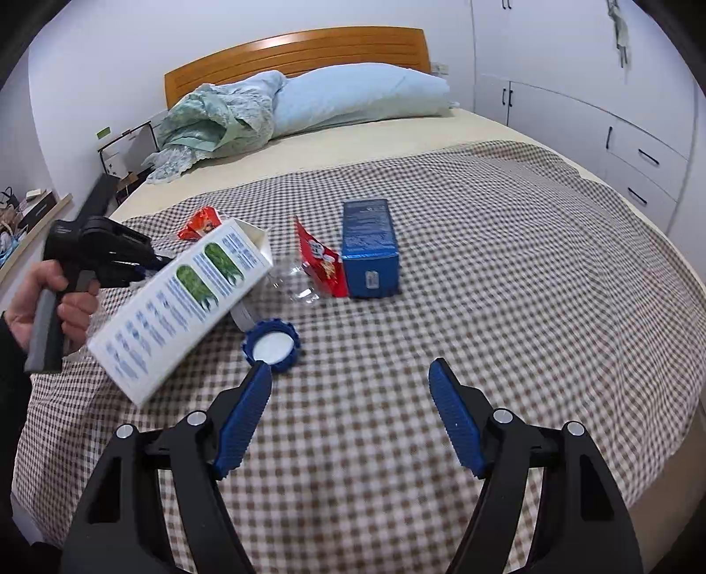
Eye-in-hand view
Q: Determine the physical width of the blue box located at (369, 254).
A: 2.3 in
